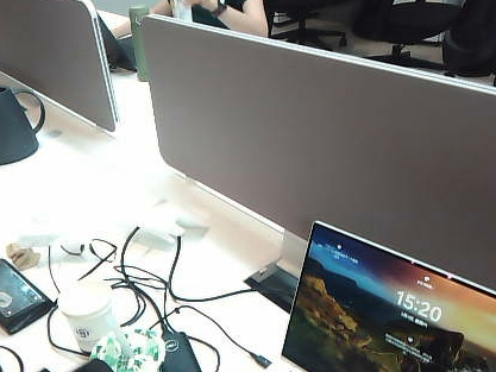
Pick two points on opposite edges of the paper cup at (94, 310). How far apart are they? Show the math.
Real size ≈ 6.3 cm
Edges: (70, 323), (111, 302)
Size in the image = √((111 − 70)² + (323 − 302)²) = 46 px
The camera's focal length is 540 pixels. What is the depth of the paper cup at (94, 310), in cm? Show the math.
Distance = focal length × real size ÷ size in the image = 540 × 6.3 ÷ 46 = 74.0 cm
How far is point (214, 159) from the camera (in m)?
1.049
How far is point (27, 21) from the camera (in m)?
1.561
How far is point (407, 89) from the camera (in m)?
0.643
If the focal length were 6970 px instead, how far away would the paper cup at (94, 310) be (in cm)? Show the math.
Distance = focal length × real size ÷ size in the image = 6970 × 6.3 ÷ 46 = 954.6 cm
